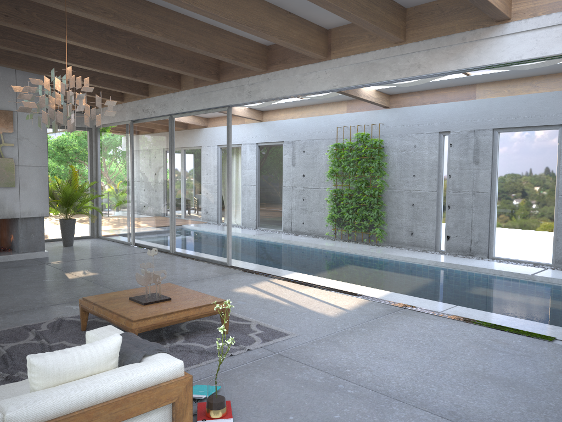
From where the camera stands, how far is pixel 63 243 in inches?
415

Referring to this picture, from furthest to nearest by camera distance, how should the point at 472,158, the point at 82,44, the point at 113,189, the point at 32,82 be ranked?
the point at 113,189 > the point at 472,158 > the point at 82,44 > the point at 32,82

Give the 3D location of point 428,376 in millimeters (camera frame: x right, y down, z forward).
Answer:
(1180, 1320, 3881)

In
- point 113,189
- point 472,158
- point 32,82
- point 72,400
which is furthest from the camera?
point 113,189

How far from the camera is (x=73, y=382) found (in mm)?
2502

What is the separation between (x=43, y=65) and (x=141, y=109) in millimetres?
2114

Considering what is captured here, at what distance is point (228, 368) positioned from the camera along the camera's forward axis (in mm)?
4008

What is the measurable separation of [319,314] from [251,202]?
29.1 ft

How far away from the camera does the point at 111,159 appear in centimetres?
1131

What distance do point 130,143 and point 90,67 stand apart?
2.91 meters

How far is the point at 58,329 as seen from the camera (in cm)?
492

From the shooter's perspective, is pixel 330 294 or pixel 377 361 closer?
pixel 377 361

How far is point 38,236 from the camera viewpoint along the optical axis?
30.2 feet

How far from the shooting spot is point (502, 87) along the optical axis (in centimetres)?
912

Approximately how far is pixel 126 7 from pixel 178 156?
396 centimetres

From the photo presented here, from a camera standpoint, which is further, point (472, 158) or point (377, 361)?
point (472, 158)

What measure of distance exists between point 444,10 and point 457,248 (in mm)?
5659

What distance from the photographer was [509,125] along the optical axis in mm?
8970

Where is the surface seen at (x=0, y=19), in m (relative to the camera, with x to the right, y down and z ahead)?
(-3.37, -2.29, 5.84)

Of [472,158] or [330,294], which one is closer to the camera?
[330,294]

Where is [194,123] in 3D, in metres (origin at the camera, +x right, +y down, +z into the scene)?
(-1.60, -1.62, 9.00)

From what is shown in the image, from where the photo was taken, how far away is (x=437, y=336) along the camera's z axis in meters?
4.85

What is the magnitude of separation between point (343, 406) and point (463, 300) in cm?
372
